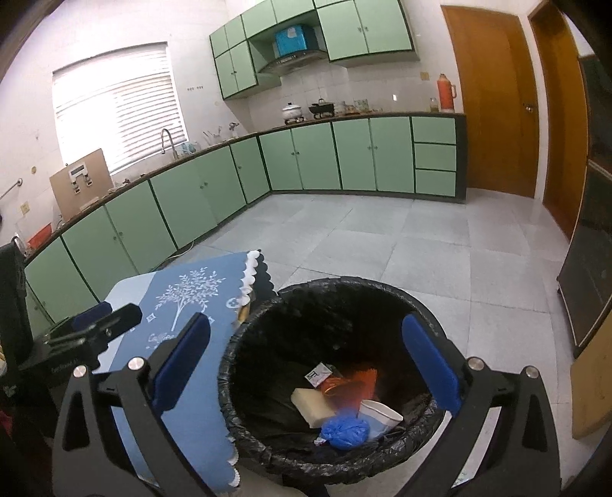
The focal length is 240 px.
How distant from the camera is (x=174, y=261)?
1790 mm

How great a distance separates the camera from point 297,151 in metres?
2.241

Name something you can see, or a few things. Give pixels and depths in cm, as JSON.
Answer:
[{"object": "black-lined round trash bin", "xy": [386, 290], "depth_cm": 37.6}]

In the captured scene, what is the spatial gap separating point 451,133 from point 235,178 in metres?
2.039

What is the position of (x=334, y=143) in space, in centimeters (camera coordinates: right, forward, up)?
(25.0, 199.0, 97.5)

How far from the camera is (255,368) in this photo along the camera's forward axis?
13.68 inches

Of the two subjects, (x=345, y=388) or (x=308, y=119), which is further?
(x=308, y=119)

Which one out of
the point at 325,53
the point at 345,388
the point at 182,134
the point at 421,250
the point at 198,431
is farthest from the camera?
the point at 182,134

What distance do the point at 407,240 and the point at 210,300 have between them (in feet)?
4.119

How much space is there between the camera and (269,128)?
280.4 cm

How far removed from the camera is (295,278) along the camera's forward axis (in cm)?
131.5

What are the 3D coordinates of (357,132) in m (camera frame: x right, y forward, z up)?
(0.431, 1.819, 1.015)

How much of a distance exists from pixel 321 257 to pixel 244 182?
1413mm

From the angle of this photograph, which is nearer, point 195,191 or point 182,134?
point 195,191

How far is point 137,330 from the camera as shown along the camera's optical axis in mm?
423

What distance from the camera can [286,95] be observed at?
95.08 inches

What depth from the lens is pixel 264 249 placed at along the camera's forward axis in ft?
5.438

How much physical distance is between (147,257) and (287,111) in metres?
2.001
